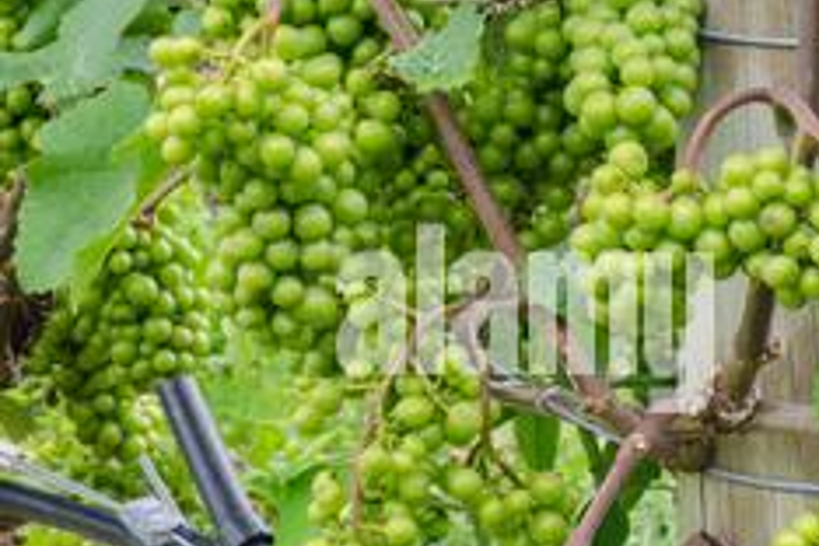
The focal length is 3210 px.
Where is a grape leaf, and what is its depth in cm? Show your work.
Pixel: (78, 187)
Opposite edges: (36, 292), (124, 85)
Span in the image = sqrt((124 - 36)**2 + (292 - 85)**2) = 225 px
Physical span ~ 8.9 cm
Distance from the camera = focal length * physical span / span in the image = 3210 * 8.9 / 225 = 127.0 cm
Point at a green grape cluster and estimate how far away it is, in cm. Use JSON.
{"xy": [302, 148], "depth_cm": 114.3}
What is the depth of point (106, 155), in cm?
128.1
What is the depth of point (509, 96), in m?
1.263
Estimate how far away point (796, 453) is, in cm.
128.5
